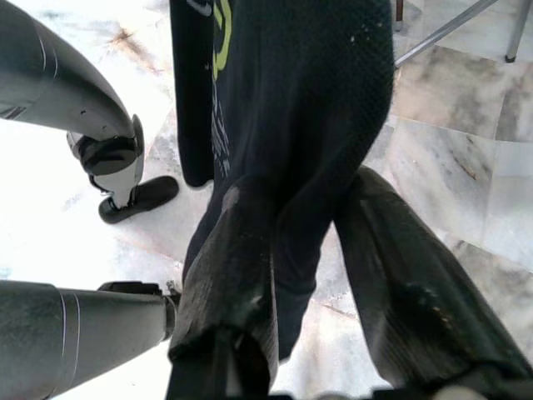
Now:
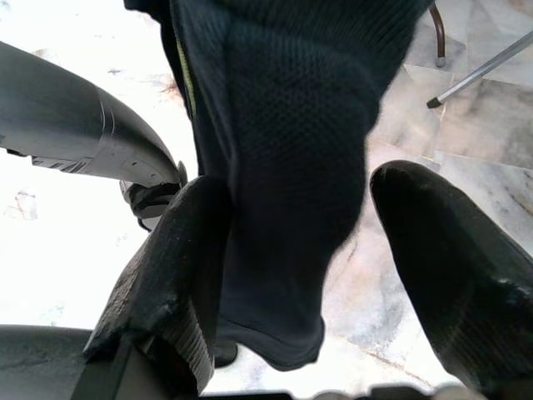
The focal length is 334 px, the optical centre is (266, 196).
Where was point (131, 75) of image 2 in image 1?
[72, 20]
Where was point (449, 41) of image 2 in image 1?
[407, 5]
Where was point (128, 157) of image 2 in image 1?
[75, 104]
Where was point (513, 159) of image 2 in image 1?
[458, 124]
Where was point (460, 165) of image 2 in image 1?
[412, 129]
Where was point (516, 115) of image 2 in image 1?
[463, 82]
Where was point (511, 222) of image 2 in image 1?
[453, 183]
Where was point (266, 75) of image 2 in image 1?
moved
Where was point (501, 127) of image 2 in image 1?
[450, 93]
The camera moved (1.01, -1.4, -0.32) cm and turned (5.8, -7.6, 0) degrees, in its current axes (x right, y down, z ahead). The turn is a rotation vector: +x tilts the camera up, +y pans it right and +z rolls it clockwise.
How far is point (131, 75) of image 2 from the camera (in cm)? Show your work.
Same point in image 1: (72, 20)
Lens distortion: small
Without the rotation = (72, 20) rotated by (-5.8, 7.6, 0) degrees = (134, 70)
Parallax in y = 70 − 75 = -5 px, too small to triangulate
Depth ≈ 106.1 cm
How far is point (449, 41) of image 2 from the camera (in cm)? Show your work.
Same point in image 1: (407, 5)
Lens distortion: small
Without the rotation = (407, 5) rotated by (-5.8, 7.6, 0) degrees = (453, 37)
Parallax in x = 453 − 449 = 4 px, too small to triangulate
Depth ≈ 108.3 cm
